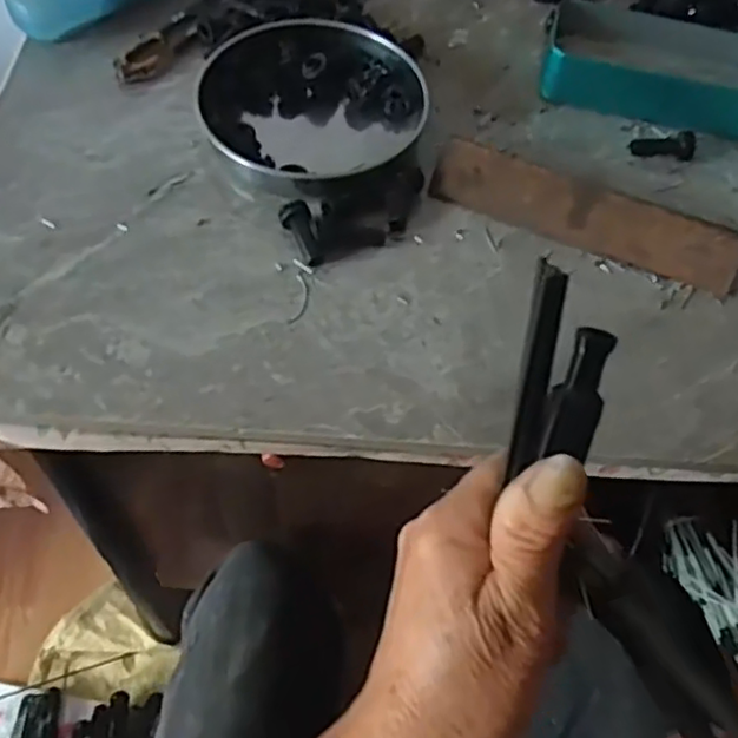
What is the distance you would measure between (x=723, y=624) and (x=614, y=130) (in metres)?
0.823

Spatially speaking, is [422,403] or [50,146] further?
[50,146]

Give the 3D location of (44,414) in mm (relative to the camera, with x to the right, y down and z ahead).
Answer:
(-156, 22, 363)

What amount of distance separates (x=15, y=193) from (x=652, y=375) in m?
0.375

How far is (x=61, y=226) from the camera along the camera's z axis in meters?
0.427

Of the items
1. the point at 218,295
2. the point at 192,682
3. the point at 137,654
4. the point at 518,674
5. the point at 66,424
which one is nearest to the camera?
the point at 518,674

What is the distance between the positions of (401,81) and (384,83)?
0.037 ft

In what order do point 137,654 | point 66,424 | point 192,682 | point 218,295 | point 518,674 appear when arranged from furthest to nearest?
point 137,654 > point 192,682 > point 218,295 > point 66,424 > point 518,674

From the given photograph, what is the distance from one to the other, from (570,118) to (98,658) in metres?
0.905

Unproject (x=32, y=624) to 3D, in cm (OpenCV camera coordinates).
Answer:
(-47.1, 35.7, 105.5)

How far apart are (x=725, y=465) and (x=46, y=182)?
1.338 ft

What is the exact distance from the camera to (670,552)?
1.128m

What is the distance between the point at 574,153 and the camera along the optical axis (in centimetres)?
49.5

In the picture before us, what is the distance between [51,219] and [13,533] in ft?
2.668

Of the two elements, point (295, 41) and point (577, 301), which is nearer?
point (577, 301)

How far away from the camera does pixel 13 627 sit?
41.34 inches

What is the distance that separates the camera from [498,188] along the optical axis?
1.473 ft

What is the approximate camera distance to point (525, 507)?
23.6 cm

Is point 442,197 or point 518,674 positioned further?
point 442,197

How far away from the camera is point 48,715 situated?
0.960 m

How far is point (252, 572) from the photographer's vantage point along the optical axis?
1.859ft

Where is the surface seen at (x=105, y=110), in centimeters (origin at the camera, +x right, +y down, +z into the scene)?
(-17.2, -16.9, 49.2)

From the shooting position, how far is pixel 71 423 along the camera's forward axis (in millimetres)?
367
